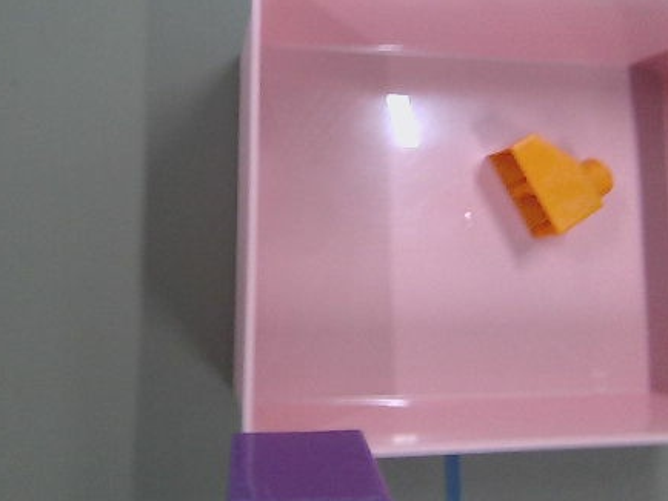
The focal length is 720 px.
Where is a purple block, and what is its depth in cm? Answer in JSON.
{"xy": [308, 492], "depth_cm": 14.6}
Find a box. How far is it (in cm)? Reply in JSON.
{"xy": [407, 317], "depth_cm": 45.4}
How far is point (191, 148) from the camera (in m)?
0.447
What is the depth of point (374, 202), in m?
0.460
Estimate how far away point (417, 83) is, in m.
0.475
